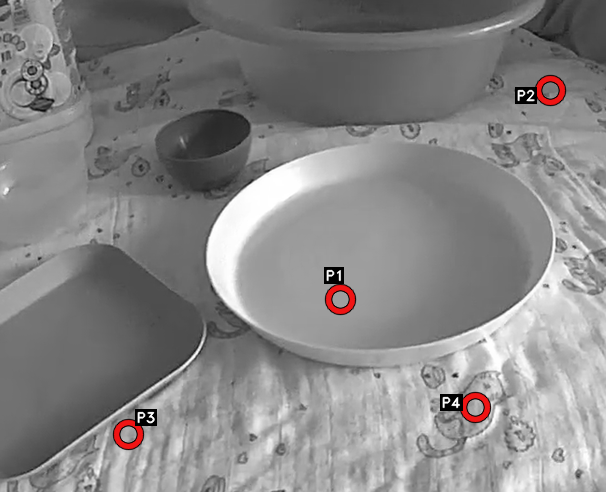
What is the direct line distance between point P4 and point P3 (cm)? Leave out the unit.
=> 15.7
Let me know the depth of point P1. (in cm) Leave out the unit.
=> 34.9
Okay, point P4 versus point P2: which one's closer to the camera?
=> point P4
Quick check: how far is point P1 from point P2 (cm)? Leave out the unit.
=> 29.2
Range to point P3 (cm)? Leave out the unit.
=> 29.5
